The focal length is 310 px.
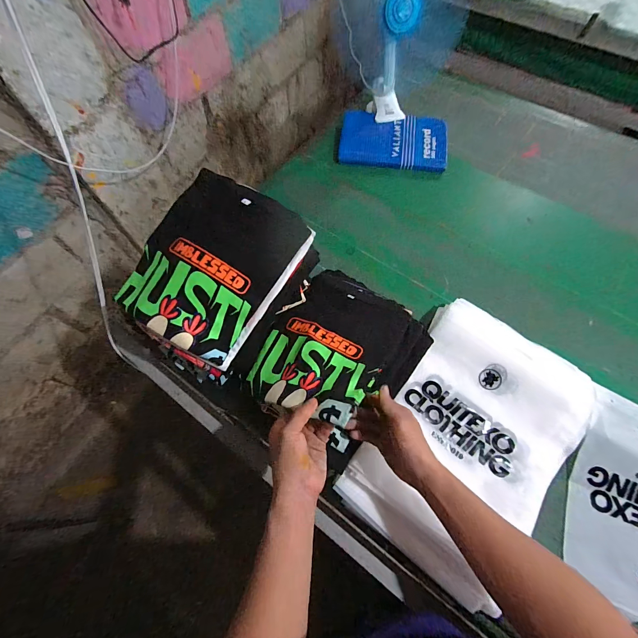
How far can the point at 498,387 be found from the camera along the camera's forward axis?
55.0 cm

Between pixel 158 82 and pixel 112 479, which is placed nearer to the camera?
pixel 158 82

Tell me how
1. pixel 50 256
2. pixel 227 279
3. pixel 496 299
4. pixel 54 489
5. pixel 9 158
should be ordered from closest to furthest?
pixel 227 279 → pixel 496 299 → pixel 9 158 → pixel 50 256 → pixel 54 489

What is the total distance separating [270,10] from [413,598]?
2.172 metres

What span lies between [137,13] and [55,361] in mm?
1300

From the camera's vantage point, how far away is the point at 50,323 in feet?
3.891

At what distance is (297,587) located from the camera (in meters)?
0.352

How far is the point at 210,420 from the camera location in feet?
1.900

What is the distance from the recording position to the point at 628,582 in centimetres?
46.4

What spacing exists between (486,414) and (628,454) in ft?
0.754

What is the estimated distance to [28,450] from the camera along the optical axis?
131.4 cm

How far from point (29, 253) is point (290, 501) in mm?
1219

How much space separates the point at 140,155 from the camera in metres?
1.149

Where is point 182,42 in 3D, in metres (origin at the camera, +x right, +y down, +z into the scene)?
(-0.523, -1.063, 1.204)

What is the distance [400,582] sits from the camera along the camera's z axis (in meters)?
0.469

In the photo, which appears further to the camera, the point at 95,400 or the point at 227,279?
the point at 95,400

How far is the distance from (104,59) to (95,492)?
1.651 m

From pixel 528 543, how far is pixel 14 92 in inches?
54.92

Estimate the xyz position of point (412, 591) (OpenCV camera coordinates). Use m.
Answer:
(0.138, 0.402, 0.463)

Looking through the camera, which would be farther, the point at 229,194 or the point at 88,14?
the point at 88,14

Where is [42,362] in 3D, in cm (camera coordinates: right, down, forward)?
(-108.3, 17.0, 122.7)

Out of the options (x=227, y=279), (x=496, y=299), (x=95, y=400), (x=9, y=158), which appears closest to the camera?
(x=227, y=279)

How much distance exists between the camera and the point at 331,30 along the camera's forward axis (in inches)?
76.14
